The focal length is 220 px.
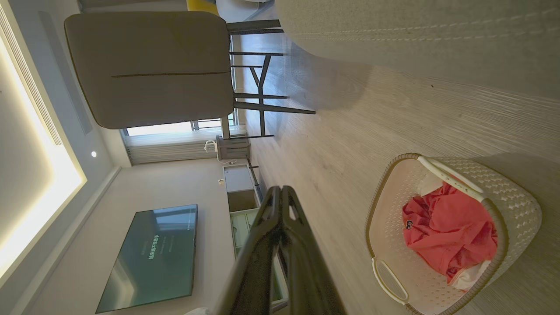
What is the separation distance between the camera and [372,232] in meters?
0.52

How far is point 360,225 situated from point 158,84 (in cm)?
94.3

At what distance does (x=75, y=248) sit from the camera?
2.11 metres

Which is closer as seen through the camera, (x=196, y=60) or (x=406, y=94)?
(x=406, y=94)

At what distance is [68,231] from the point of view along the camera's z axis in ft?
7.62

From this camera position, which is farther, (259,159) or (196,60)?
(259,159)

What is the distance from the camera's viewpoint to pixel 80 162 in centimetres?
272.3

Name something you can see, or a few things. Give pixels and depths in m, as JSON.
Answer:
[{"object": "laundry basket", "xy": [512, 205], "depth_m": 0.277}]

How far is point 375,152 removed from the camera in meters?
0.68

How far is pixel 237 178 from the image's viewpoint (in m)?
2.61

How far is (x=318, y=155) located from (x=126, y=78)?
88.0cm

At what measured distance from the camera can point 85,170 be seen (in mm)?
2806

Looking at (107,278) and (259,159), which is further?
(259,159)

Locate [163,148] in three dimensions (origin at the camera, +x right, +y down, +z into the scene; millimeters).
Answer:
(-1849, -86, 3421)

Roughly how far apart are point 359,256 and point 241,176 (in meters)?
1.99

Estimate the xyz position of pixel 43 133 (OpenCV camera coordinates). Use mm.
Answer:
(-2545, -221, 2203)

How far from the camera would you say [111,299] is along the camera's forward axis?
1597 millimetres

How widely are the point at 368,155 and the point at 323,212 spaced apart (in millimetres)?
497
